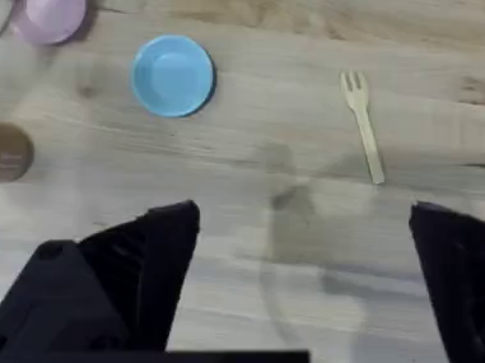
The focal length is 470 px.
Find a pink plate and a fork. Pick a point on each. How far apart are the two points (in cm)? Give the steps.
Pink plate: pixel (51, 9), depth ≈ 45.6 cm
Fork: pixel (351, 79), depth ≈ 46.0 cm
Difference across the image ≈ 30.3 cm
Depth difference = 46.0 - 45.6 = 0.4 cm
Total distance = sqrt(difference across the image^2 + depth difference^2) = sqrt(30.3^2 + 0.4^2) = 30.3 cm
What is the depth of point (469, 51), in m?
0.462
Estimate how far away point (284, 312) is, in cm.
46.3
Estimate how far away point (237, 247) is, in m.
0.462
